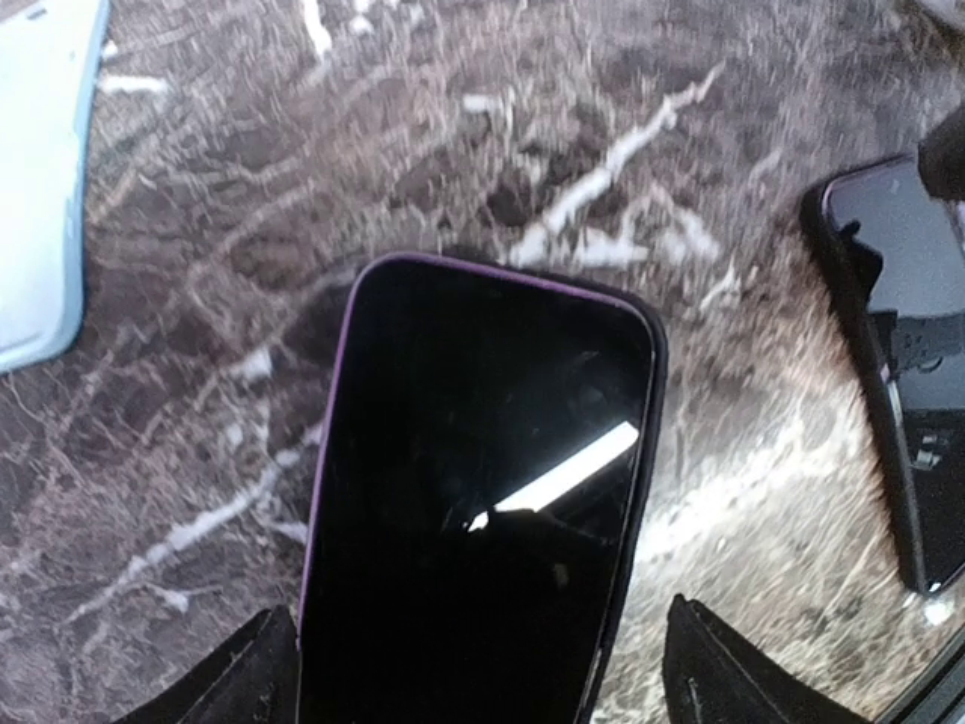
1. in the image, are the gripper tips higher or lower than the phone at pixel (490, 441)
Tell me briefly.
The gripper tips are lower in the image.
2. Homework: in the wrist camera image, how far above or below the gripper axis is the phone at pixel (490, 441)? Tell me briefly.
Around 2.6cm up, I think.
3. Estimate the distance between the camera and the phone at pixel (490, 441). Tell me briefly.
The depth is 11.2cm.
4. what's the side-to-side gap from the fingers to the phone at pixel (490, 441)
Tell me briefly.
Estimate: 0.2cm right.
